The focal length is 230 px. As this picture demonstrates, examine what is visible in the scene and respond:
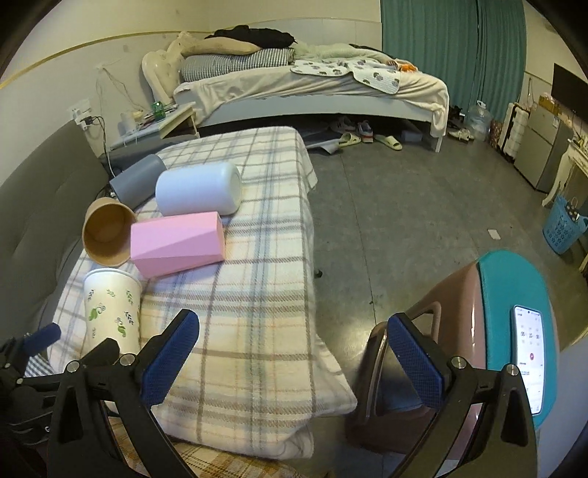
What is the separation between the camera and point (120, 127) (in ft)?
3.010

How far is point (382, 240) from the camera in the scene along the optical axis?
89.9cm

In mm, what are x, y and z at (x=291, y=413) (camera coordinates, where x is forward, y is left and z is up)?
(138, 1, -126)

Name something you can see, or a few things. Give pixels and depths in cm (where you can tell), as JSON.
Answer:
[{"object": "lit phone", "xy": [529, 353]}, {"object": "teal seat", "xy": [515, 294]}, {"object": "unmade bed", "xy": [315, 88], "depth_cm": 117.5}]

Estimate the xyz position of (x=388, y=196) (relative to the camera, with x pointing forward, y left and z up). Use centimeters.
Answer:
(108.5, -48.9, 26.3)

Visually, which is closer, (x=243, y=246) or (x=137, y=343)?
(x=137, y=343)

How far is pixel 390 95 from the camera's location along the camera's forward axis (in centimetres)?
114.2

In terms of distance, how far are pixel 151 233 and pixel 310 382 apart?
0.198 m

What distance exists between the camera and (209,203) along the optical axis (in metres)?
0.253

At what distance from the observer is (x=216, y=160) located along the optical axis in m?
0.406

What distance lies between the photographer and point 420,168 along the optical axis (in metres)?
1.267

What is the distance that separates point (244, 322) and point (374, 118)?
6.230ft

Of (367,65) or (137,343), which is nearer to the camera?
(137,343)

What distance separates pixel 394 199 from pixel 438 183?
0.415 m

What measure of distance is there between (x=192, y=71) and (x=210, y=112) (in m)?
0.439

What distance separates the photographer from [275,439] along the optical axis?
0.124m

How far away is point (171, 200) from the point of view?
0.813 feet

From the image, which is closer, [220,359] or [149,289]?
[220,359]
